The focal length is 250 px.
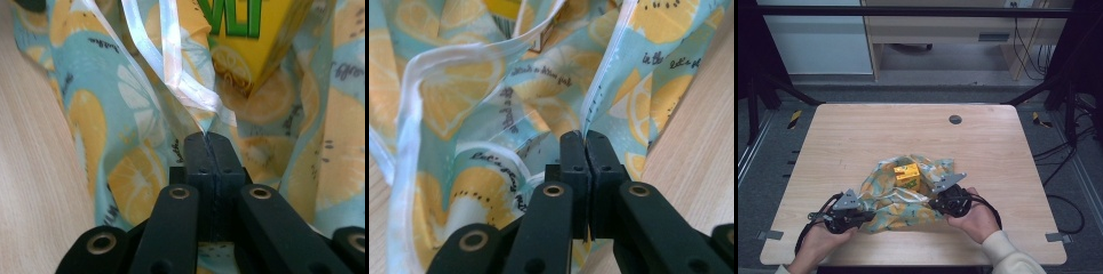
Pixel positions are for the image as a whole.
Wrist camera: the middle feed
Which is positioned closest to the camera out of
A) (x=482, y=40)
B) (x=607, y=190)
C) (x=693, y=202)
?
(x=607, y=190)

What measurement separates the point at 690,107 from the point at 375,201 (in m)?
0.195

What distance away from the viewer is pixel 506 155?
0.116 m

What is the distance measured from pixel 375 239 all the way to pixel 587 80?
0.145 m

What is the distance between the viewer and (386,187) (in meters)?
0.129

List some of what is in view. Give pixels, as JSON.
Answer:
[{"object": "white-edged cloth", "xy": [486, 114]}]

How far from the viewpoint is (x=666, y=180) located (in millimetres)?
140

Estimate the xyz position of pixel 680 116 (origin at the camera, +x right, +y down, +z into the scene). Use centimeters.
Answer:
(8.6, -1.3, 16.1)

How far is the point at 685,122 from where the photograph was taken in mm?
159

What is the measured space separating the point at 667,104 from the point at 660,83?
1.4 centimetres

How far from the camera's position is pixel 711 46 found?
195mm

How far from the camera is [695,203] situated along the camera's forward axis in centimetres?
13.5

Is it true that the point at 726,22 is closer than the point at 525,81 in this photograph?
No

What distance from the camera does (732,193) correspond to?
13.9 cm

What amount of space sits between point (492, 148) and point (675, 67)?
0.125 m

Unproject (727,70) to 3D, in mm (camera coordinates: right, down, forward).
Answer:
(134, -51, 183)

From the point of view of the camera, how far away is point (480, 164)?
0.113 m

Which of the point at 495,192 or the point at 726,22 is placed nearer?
the point at 495,192
